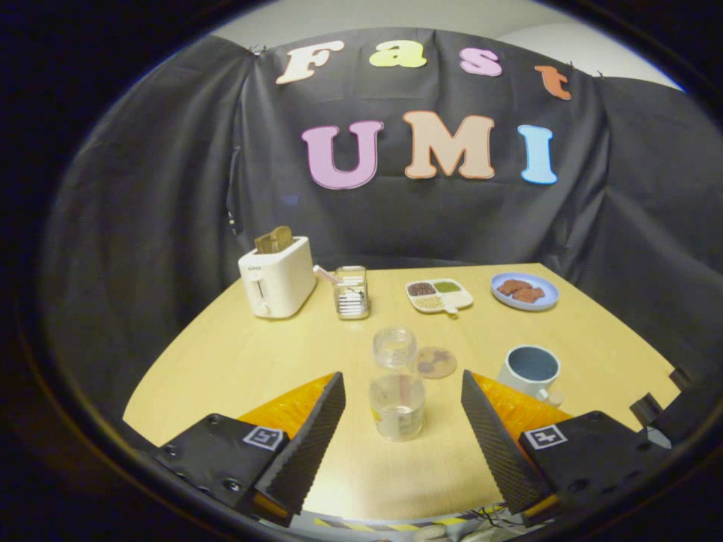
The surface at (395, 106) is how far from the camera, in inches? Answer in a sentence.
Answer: The surface at (395, 106) is at a depth of 26.4 inches.
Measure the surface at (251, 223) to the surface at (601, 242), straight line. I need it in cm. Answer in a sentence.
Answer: The surface at (251, 223) and the surface at (601, 242) sit about 146.1 centimetres from each other.
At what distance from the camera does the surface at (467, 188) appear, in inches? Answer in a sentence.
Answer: The distance between the lens and the surface at (467, 188) is 29.7 inches.
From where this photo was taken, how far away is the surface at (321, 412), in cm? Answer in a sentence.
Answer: The surface at (321, 412) sits 9.8 centimetres from the camera.
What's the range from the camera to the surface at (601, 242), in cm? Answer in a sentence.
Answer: From the viewpoint of this photo, the surface at (601, 242) is 69.4 centimetres away.
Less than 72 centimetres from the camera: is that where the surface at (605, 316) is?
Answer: Yes.
